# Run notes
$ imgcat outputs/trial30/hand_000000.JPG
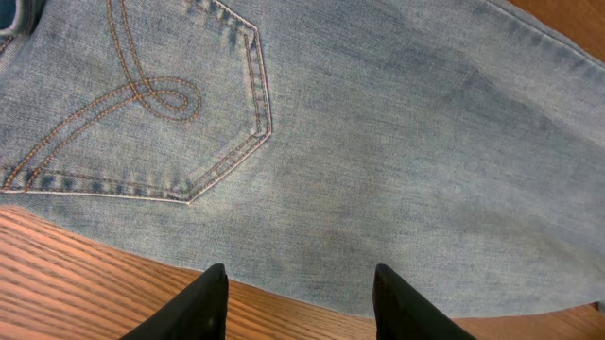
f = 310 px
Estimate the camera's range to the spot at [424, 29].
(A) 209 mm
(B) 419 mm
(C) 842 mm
A
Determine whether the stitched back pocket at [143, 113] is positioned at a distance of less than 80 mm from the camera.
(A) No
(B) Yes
A
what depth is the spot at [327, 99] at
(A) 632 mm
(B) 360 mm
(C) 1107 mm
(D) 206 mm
D
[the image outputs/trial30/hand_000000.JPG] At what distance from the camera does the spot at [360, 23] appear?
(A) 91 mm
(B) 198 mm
B
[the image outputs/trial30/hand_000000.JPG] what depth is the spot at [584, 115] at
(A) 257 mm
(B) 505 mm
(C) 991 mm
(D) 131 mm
A
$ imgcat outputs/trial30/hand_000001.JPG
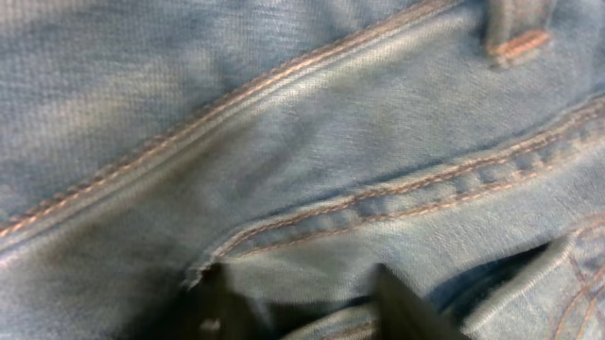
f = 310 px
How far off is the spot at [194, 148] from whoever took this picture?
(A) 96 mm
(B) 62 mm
A
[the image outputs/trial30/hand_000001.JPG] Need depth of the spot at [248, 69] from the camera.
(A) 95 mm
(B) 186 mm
A
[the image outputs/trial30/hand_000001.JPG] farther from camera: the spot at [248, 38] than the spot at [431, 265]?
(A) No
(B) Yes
A
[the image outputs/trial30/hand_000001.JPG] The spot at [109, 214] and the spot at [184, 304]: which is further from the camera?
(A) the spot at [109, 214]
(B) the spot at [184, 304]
A
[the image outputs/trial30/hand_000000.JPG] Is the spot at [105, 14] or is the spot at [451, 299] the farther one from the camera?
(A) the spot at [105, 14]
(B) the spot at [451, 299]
B
